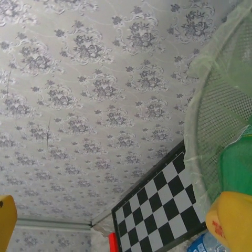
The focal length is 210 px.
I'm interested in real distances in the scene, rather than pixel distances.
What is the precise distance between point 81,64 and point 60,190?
18.22 inches

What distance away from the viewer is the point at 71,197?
69.6 centimetres

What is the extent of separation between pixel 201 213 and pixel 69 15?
435mm

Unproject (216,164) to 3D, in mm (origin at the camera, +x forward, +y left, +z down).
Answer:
(189, -81, 35)

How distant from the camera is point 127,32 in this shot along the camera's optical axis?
31.7cm

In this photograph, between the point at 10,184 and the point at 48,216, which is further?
the point at 48,216

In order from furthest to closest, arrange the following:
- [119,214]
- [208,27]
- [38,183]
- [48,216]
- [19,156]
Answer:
[48,216] > [119,214] > [38,183] > [19,156] > [208,27]

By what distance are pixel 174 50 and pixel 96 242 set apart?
0.75m

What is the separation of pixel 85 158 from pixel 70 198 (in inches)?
9.71

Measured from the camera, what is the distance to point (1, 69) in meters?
0.33

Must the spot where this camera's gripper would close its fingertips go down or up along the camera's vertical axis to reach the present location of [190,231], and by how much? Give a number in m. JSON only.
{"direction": "down", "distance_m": 0.185}

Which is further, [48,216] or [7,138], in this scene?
[48,216]

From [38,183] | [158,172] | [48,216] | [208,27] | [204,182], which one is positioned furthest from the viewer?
[48,216]

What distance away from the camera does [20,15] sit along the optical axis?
0.27 m

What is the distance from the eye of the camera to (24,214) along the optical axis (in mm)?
750

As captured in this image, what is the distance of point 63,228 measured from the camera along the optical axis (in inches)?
32.57

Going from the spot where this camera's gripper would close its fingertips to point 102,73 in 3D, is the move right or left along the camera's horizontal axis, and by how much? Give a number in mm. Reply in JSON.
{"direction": "left", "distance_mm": 38}

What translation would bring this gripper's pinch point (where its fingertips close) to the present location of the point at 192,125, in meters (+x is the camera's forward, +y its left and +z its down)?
(0.105, -0.067, -0.036)

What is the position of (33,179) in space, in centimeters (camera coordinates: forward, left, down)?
(58.0, 27.0, 15.5)

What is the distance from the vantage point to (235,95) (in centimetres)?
21.4

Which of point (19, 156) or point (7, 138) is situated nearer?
point (7, 138)

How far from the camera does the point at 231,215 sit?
86 millimetres

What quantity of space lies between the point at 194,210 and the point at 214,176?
0.995 feet

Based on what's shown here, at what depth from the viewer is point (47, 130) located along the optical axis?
44.5 cm

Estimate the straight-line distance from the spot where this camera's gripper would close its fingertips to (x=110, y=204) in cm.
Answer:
74.1

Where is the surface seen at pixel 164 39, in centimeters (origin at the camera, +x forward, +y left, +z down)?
(33.5, -6.1, -14.0)

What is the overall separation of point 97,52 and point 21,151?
31.5 centimetres
